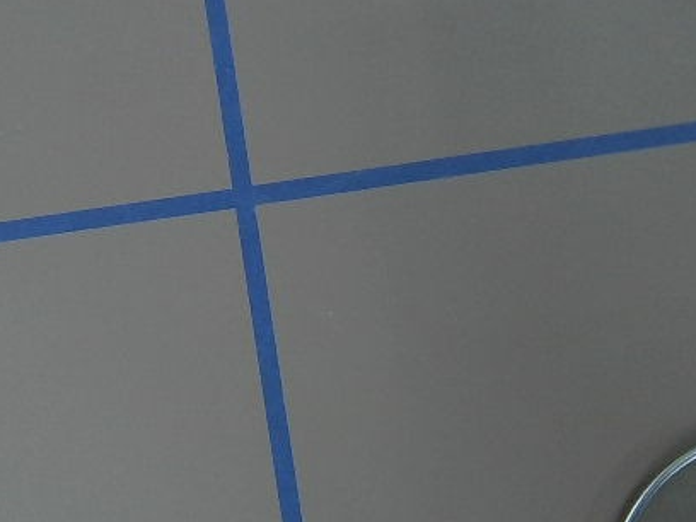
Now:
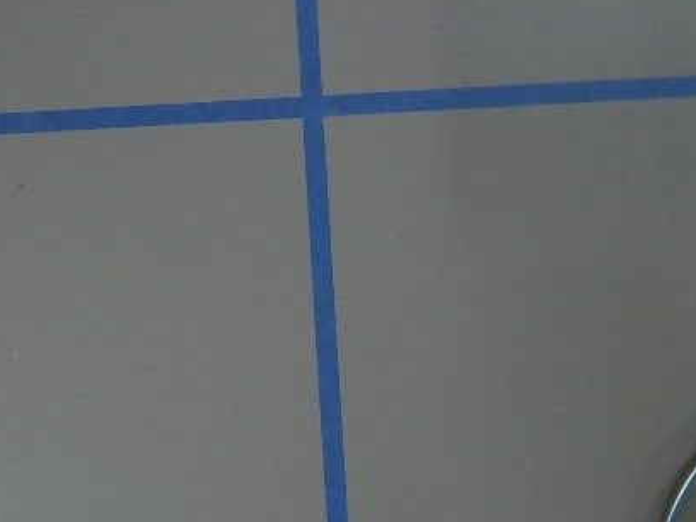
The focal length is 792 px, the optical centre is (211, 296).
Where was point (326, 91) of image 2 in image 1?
[255, 181]
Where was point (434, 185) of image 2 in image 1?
[363, 260]
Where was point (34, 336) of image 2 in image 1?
[2, 435]
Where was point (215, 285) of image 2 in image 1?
[167, 372]
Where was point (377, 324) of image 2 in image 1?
[323, 395]
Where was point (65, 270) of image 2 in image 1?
[25, 370]
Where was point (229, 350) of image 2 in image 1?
[186, 432]
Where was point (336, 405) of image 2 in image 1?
[291, 474]
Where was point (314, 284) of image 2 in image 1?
[260, 362]
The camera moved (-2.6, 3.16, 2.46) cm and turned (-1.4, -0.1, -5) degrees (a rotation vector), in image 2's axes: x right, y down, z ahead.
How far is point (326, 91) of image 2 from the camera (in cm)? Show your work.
In image 1: (255, 181)
Lens distortion: small
With the camera's turn undone = (255, 181) rotated by (1.4, 0.1, 5) degrees = (267, 166)
Disparity in y = 166 - 91 = 75 px
Pixels from centre = 166 - 296 = -130 px
Depth = (focal length * move down - pixels from centre * move ahead) / disparity = (792 * 3.16 - (-130) * 2.46) / 75 = (2502.72 - (-319.8)) / 75 = 2822.52 / 75 = 37.6 cm
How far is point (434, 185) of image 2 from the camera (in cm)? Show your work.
In image 1: (363, 260)
Lens distortion: small
With the camera's turn undone = (363, 260) rotated by (1.4, 0.1, 5) degrees = (368, 254)
Disparity in y = 254 - 185 = 69 px
Pixels from centre = 254 - 296 = -42 px
Depth = (focal length * move down - pixels from centre * move ahead) / disparity = (792 * 3.16 - (-42) * 2.46) / 69 = (2502.72 - (-103.32)) / 69 = 2606.04 / 69 = 37.8 cm
